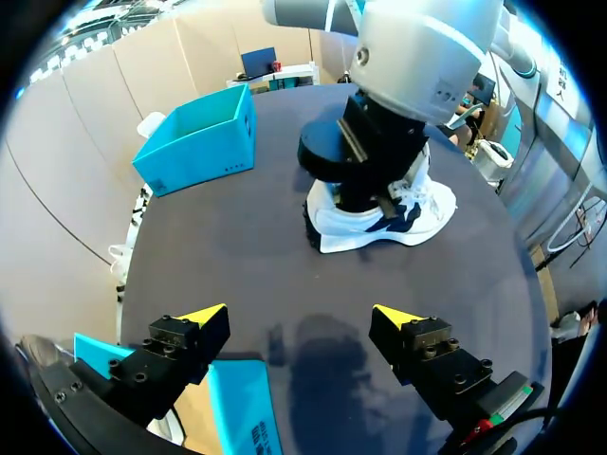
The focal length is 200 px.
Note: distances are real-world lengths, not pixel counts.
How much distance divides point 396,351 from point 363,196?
186 mm

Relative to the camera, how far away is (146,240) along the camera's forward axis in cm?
38.1

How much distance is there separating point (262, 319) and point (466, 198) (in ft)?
1.649

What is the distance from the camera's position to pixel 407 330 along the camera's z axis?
6.3 cm

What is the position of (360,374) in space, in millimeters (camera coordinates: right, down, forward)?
(81, 195, 214)

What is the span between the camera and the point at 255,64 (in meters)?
1.188

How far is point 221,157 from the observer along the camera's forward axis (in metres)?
0.415

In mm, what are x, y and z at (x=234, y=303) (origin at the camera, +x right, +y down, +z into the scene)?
(-105, 113, 289)

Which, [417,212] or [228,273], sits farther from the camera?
[228,273]

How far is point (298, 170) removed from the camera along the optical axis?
44.0 centimetres

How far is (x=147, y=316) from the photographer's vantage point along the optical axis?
0.278 m

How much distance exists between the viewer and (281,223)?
0.364 m

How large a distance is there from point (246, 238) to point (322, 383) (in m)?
0.271

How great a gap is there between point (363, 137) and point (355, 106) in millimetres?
33

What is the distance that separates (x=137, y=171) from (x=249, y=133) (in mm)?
318

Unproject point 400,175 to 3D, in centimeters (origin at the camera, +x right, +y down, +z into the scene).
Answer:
(10.4, -5.9, 18.7)

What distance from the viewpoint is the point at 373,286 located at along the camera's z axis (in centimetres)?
28.3

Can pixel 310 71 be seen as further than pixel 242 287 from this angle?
Yes

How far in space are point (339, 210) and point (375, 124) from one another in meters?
0.135

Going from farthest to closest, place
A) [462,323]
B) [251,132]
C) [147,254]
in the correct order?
[251,132] > [147,254] > [462,323]

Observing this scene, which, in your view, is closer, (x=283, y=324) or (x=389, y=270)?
(x=283, y=324)

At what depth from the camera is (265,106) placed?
70.2 cm

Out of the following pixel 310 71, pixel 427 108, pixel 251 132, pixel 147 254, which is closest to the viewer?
pixel 427 108
